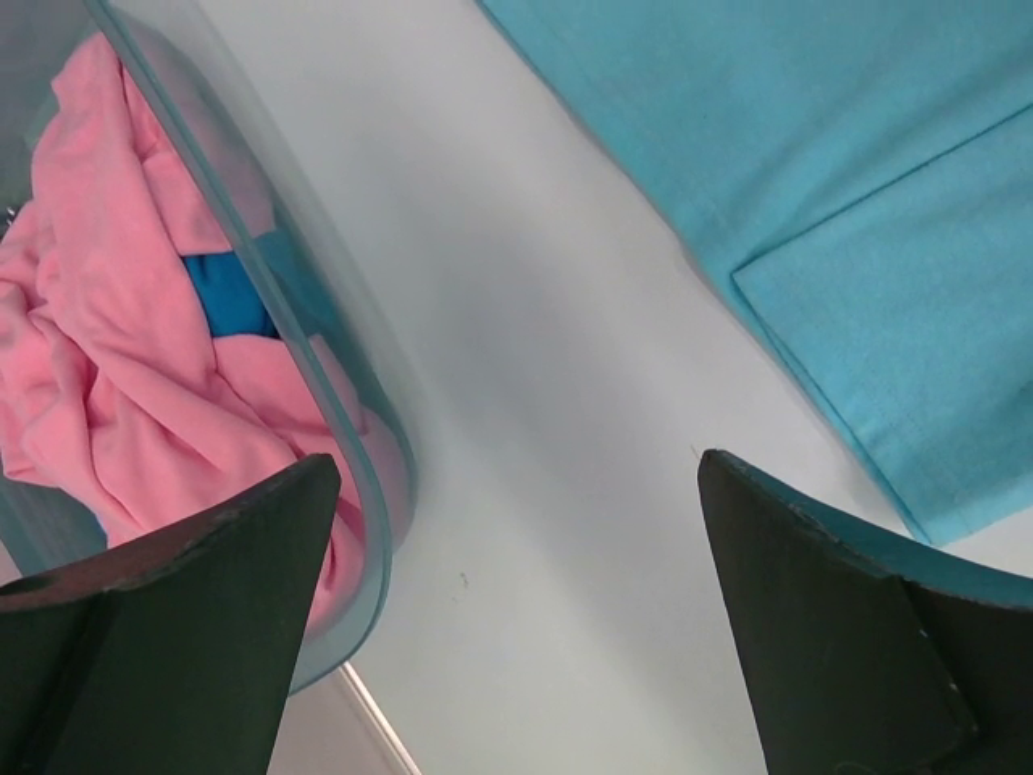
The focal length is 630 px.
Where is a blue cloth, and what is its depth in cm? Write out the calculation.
Position in the image: (226, 294)
Endpoints: (213, 254), (244, 334)
Size in the image = √((244 - 213)² + (334 - 254)²) = 86 px
Real size ≈ 3.9 cm
Depth = focal length · real size / size in the image = 630 · 3.9 / 86 = 28.6 cm
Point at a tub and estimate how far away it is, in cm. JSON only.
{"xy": [375, 541], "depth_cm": 24.5}
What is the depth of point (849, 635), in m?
0.08
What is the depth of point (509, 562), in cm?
31.4
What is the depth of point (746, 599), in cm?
12.1
